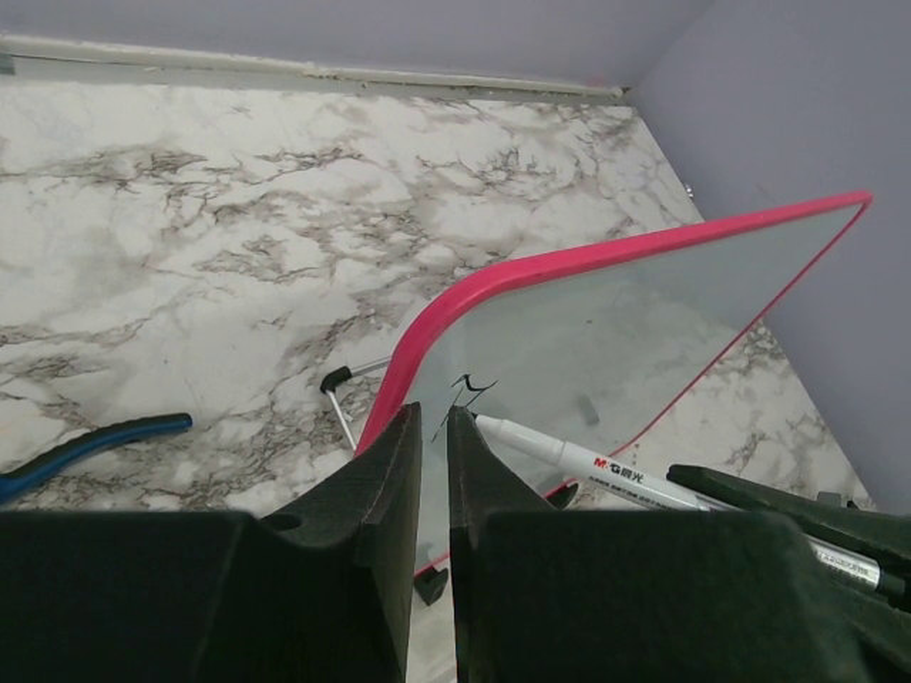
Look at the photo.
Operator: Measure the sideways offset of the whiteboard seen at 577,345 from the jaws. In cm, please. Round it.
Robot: right by 5 cm
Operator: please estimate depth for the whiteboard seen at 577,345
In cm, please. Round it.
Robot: 20 cm
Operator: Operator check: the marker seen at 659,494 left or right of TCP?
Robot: right
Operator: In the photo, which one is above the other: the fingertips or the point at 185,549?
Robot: the fingertips
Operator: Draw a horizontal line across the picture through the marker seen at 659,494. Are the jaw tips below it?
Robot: no
